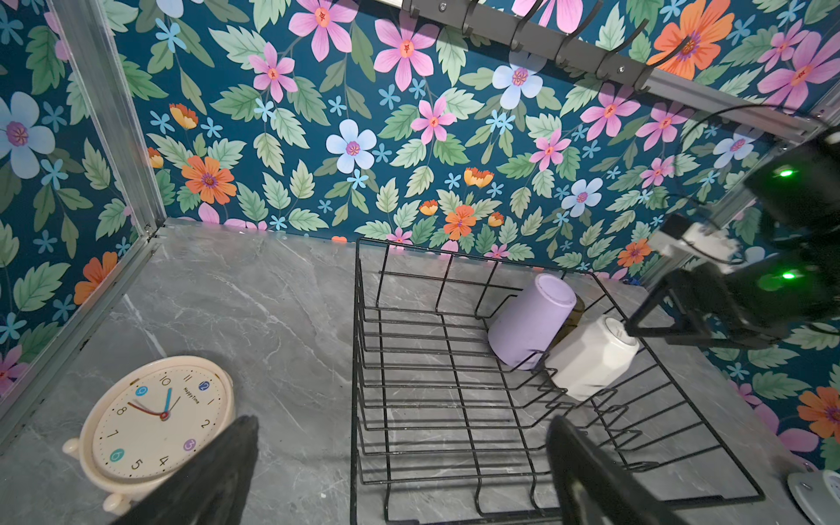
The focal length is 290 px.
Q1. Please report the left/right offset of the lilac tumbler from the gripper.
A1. 184 mm right to line up with the lilac tumbler.

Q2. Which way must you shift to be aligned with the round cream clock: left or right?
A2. That's left.

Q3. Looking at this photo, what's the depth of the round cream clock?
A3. I'd estimate 301 mm.

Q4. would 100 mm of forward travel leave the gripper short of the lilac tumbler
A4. Yes.

